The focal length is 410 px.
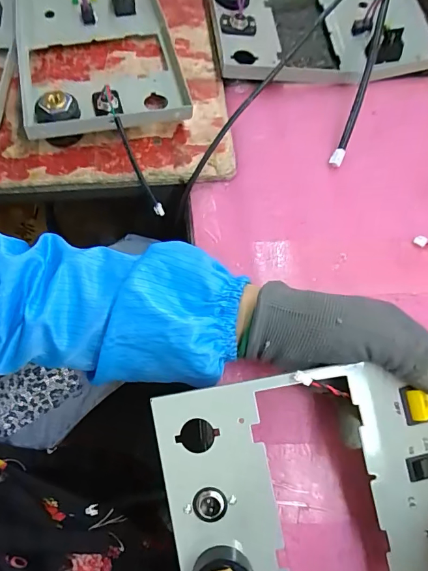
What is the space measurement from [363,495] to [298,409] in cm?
7.0

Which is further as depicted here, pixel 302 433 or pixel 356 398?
pixel 302 433

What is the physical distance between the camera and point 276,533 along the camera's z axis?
0.253 meters

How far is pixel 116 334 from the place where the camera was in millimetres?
285

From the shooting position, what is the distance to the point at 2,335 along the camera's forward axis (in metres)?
0.292

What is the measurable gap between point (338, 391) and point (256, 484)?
0.265 feet

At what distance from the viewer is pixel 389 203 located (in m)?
0.399

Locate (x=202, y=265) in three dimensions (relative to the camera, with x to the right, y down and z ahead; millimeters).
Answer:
(-9, -12, 291)

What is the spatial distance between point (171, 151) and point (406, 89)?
265mm

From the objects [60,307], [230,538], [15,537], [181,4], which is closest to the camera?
[230,538]

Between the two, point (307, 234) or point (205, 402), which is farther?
point (307, 234)

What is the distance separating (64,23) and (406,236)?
1.326ft

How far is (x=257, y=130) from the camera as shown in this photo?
42.6 centimetres

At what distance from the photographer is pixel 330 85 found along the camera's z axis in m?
0.466

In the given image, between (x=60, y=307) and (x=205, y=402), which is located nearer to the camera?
(x=205, y=402)

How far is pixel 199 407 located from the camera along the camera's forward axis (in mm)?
264

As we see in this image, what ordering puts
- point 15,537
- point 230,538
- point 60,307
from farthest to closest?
point 15,537 > point 60,307 > point 230,538

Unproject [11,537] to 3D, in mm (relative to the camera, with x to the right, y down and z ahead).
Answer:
(-195, 242, 351)

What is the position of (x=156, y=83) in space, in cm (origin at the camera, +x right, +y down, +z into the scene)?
(-5.8, -18.9, 41.2)

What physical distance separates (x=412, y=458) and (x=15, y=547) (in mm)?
354

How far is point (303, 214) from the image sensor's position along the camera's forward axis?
39.3 centimetres

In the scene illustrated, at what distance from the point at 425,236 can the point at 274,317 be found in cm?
18.7

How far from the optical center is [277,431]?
0.303 m
